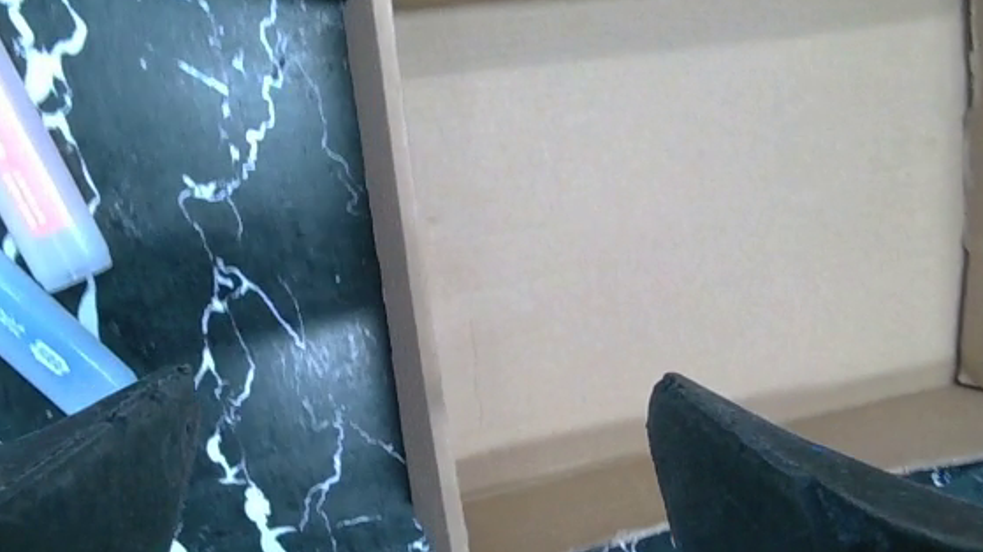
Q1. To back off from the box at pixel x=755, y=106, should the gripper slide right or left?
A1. left

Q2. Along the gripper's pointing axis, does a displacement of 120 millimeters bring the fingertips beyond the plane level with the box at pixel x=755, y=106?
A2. no

